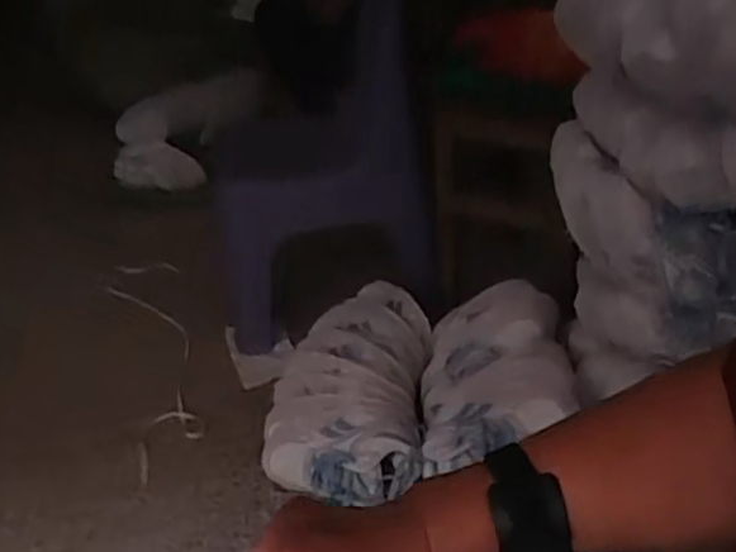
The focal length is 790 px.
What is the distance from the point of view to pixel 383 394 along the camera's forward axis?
1.087m

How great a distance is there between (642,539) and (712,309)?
0.634m

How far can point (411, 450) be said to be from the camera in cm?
101.8

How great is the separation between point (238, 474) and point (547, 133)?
2.153ft

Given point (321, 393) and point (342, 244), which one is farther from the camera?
point (342, 244)

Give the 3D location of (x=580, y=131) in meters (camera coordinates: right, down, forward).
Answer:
(0.251, -0.171, 0.942)

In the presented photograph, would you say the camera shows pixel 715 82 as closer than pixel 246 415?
Yes

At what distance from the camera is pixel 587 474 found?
16.06 inches

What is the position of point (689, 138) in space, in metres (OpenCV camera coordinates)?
(0.318, -0.136, 0.792)

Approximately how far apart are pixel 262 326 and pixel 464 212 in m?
0.465

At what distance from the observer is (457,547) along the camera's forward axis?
0.405m

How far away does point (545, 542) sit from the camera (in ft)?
1.349

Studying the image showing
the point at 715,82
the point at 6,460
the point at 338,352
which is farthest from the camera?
the point at 6,460

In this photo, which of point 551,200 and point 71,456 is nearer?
point 551,200

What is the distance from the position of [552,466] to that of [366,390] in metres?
0.680

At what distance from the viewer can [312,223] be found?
1.312 m

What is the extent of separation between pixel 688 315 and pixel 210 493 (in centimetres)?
70.3

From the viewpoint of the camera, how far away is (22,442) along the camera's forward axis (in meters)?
1.329

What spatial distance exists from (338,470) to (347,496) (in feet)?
0.161

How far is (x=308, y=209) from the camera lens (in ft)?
4.182

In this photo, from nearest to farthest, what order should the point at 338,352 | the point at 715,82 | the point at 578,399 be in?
the point at 715,82
the point at 578,399
the point at 338,352

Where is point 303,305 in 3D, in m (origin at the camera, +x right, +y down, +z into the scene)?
(-0.114, 0.052, 1.387)

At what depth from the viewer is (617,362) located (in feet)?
3.374
